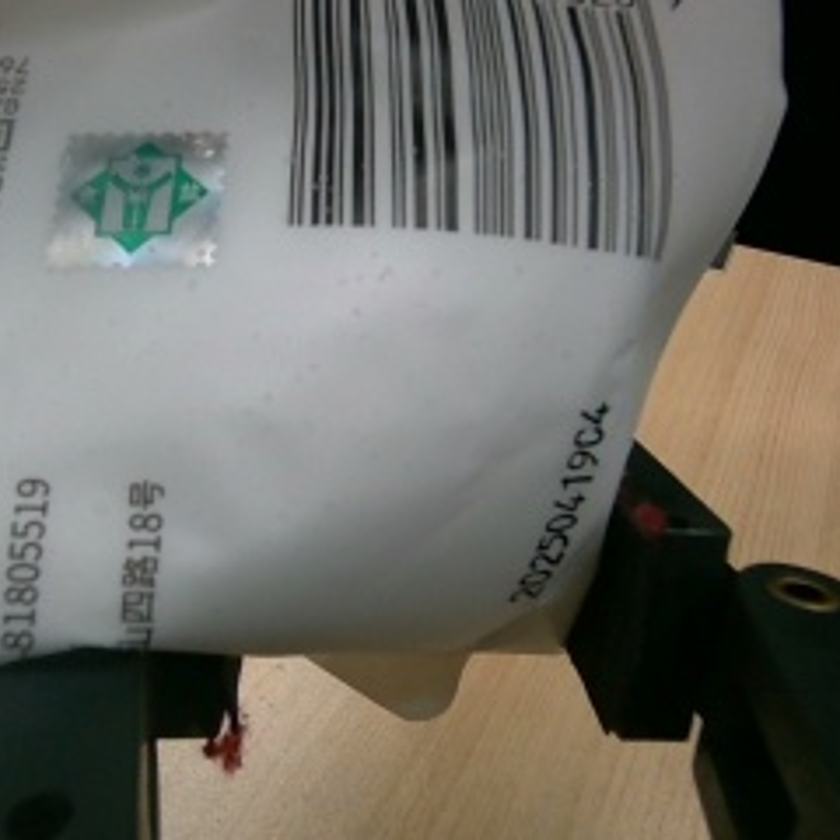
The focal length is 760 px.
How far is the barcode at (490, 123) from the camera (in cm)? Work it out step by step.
True size ~ 2.8 cm
Edges: (295, 117), (666, 130)
Size in the image = sqrt((666 - 295)**2 + (130 - 117)**2) = 371 px
Depth = focal length * true size / size in the image = 760 * 2.8 / 371 = 5.7 cm
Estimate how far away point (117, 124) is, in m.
0.06
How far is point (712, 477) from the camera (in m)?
0.24
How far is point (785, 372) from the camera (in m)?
0.29
